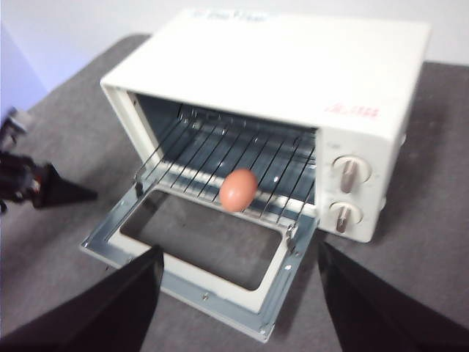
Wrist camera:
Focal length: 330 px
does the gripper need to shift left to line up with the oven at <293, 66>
Nope.
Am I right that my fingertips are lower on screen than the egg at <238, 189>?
Yep.
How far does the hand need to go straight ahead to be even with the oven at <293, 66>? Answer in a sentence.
The approach depth from the fingertips to the oven at <293, 66> is about 0.296 metres.
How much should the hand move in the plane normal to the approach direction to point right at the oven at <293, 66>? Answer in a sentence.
The alignment correction needed for the oven at <293, 66> in the gripper's own frame is 0.061 metres to the right and 0.051 metres up.
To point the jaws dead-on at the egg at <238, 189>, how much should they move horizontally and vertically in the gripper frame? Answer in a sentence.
In the tool frame, pointing the fingers straight at the egg at <238, 189> calls for a shift of 0.003 metres to the left and 0.091 metres down.
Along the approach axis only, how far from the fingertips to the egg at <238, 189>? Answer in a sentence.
Ignoring sideways offset, the egg at <238, 189> is ahead of the fingertips along the approach axis by 0.267 metres.
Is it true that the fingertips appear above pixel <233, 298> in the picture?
Yep.
